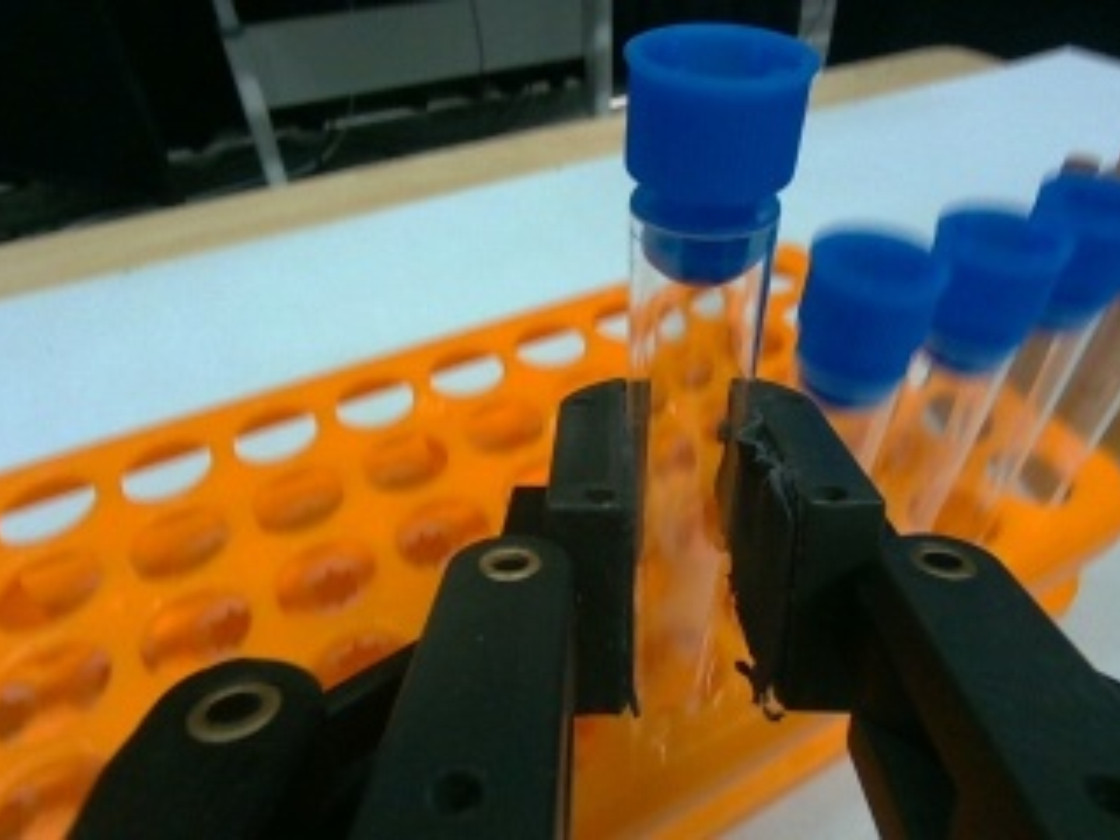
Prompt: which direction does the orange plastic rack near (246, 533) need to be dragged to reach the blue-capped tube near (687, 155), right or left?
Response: right

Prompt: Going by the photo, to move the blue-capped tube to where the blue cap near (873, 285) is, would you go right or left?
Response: right

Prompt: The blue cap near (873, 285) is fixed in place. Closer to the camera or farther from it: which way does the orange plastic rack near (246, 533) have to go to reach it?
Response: closer

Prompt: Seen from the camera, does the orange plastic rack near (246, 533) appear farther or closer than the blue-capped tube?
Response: farther

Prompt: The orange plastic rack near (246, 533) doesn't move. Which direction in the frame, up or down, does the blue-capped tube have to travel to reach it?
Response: down

